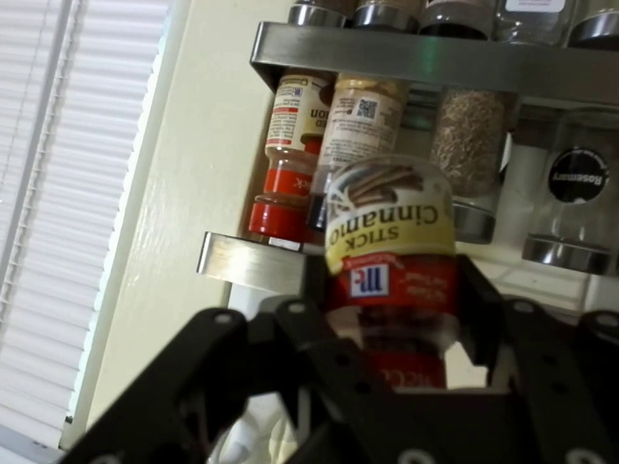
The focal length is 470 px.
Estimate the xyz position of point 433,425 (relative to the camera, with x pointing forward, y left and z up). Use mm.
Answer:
(87, -23, -36)

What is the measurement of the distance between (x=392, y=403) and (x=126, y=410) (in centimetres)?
4.8

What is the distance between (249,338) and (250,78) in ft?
0.85

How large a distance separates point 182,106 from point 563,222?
265 millimetres

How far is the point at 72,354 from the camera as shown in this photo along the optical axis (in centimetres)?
47.1

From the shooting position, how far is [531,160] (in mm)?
311

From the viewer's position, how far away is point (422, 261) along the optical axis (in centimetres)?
14.1

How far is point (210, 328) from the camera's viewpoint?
0.11 metres

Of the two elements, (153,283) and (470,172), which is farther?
(153,283)

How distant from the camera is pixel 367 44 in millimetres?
254

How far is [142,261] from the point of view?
1.135ft

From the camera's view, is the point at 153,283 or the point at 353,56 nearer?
the point at 353,56

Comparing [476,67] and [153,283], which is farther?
[153,283]

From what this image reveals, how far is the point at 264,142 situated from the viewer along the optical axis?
330 millimetres

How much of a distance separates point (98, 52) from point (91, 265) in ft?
0.73

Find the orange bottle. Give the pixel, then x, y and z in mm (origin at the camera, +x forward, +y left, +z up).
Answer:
(391,218), at (144, -25, 4)

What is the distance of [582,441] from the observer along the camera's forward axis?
0.241ft

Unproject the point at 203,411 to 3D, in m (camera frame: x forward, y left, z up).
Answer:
(0.100, 0.023, -0.038)
